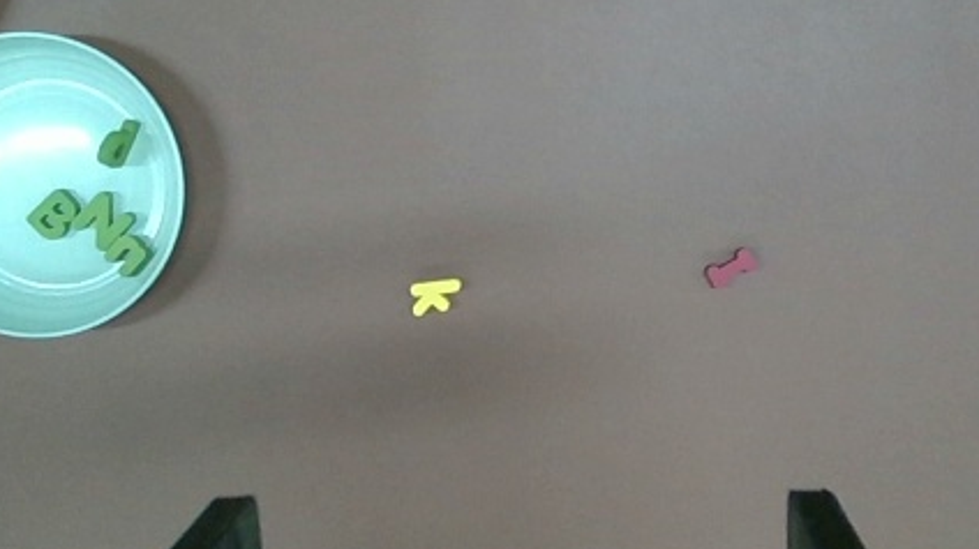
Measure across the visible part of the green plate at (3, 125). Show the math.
Real size ≈ 19.7 cm
Opposite edges: (31, 33), (31, 335)
Size in pixels = 335 − 33 = 302 px
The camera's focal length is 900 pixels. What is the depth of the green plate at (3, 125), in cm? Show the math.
Distance from the camera = focal length × real size / size in pixels = 900 × 19.7 / 302 = 58.7 cm
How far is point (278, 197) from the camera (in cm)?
60.0
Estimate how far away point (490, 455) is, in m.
0.615
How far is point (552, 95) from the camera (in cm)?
59.7
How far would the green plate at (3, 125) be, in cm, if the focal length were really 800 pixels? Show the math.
Distance from the camera = focal length × real size / size in pixels = 800 × 19.7 / 302 = 52.2 cm
